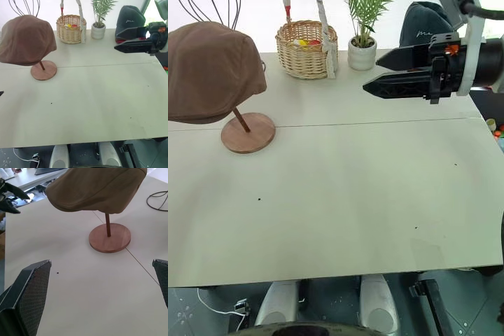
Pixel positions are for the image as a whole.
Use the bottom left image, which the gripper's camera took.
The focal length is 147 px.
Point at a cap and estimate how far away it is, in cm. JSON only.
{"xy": [96, 187], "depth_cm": 30.3}
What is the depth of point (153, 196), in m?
0.638
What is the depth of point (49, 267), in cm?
9.3
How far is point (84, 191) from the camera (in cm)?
31.4
